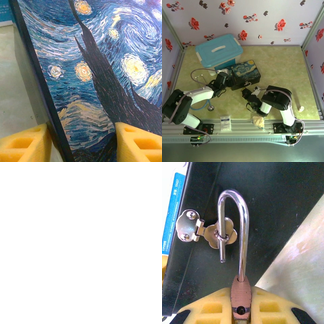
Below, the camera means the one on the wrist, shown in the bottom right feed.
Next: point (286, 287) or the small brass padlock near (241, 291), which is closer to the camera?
The small brass padlock near (241, 291).
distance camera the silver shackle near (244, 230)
7.0 centimetres.
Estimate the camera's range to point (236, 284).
8.2 centimetres.
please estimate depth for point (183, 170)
23.6 centimetres.
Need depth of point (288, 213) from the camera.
9.2 centimetres.
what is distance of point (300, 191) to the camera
8.4 centimetres.
